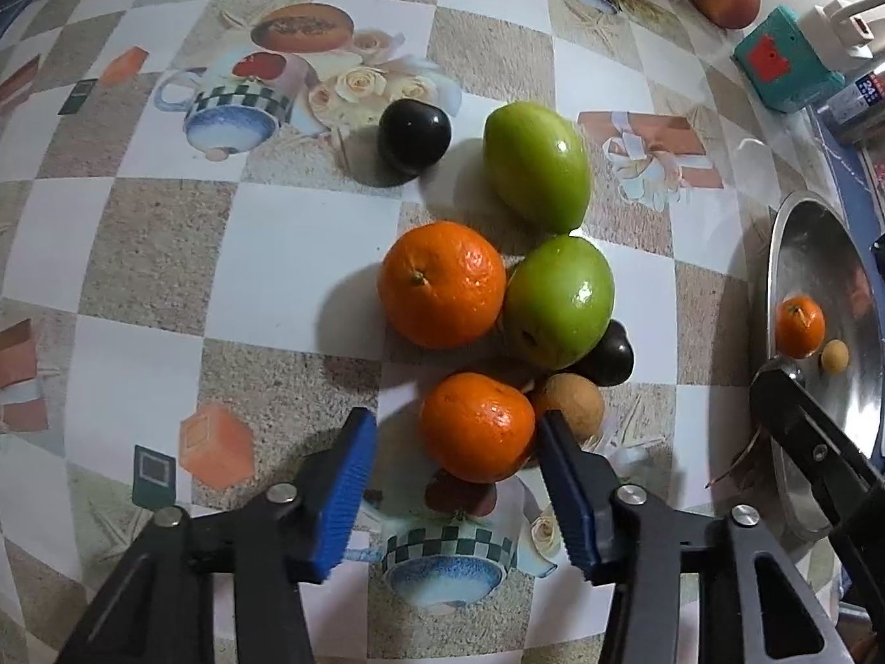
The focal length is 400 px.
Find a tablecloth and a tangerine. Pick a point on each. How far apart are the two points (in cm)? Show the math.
Tablecloth: at (290, 270), depth ≈ 13.7 cm
Tangerine: at (478, 427), depth ≈ 11.1 cm
Offset in the image plane ≈ 8.2 cm
Depth offset = 13.7 - 11.1 = 2.6 cm
Total distance = √(offset in the image plane² + depth offset²) = √(8.2² + 2.6²) = 8.6 cm
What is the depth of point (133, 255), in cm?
12.2
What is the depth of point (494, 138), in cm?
13.6
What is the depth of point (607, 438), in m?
0.15
